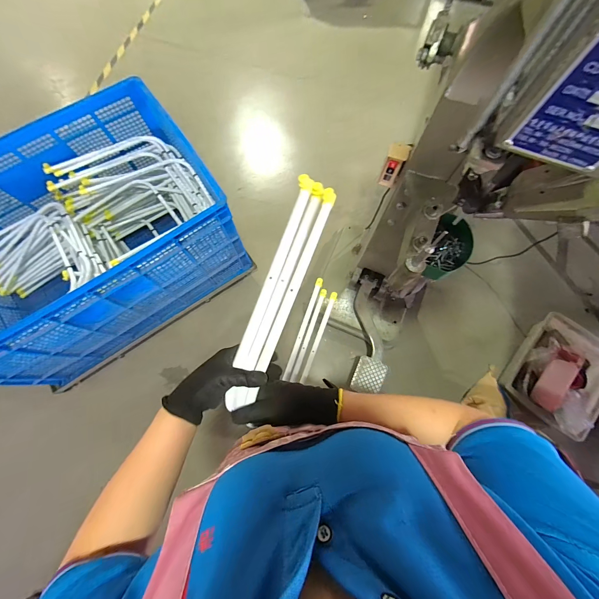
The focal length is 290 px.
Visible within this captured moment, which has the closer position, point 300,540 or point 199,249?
point 300,540

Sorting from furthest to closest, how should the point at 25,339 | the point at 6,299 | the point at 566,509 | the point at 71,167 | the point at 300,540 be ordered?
the point at 6,299 → the point at 71,167 → the point at 25,339 → the point at 566,509 → the point at 300,540

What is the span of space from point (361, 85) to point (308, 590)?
9.483 feet

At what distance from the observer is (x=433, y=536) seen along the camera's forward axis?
177mm

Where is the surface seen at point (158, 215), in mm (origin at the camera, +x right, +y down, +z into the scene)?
(-705, -418, 1431)

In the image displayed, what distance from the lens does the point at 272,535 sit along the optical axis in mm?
188

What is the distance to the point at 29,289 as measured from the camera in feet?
4.535

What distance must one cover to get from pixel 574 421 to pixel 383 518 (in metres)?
1.706

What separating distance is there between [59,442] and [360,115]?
3.193m

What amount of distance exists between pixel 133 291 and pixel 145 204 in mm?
544

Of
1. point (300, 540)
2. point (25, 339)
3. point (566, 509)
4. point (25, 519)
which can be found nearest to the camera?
point (300, 540)

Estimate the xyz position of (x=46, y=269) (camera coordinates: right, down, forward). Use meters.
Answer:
(-1.219, -0.144, 1.383)

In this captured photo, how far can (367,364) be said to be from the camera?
1.293 m

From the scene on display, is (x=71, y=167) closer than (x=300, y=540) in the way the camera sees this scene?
No

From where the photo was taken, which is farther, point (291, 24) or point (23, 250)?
point (291, 24)

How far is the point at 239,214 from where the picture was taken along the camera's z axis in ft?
6.311

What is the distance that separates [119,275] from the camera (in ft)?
3.032

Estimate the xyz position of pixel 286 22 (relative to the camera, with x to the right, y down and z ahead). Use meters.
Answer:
(-0.088, -1.809, 1.872)

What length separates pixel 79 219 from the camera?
1.267m

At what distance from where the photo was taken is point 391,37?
6.758ft

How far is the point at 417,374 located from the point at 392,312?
0.394 meters

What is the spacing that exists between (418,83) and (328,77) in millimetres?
695

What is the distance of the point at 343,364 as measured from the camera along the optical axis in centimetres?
146.6
